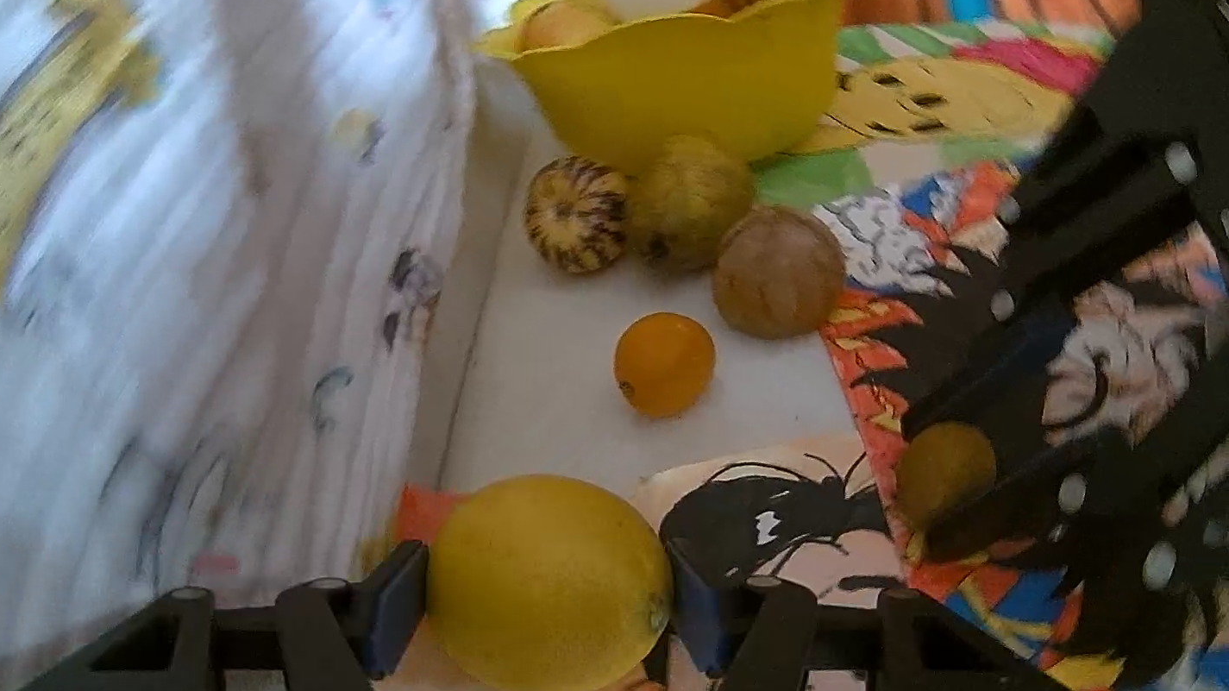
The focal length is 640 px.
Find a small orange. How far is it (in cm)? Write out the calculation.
Position in the image: (663, 363)
Edge pixels: (664, 312), (664, 418)
Size in the image = 418 - 312 = 106 px
True size ≈ 3.4 cm
Depth = focal length * true size / size in the image = 640 * 3.4 / 106 = 20.5 cm
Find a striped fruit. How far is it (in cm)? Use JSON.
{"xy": [577, 214], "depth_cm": 26.1}
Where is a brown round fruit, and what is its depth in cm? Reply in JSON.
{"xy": [778, 272], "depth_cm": 20.0}
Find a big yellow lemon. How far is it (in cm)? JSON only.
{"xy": [548, 582], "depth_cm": 12.5}
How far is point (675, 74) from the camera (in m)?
0.24
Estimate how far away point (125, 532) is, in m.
0.07
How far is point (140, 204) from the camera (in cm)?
7.7
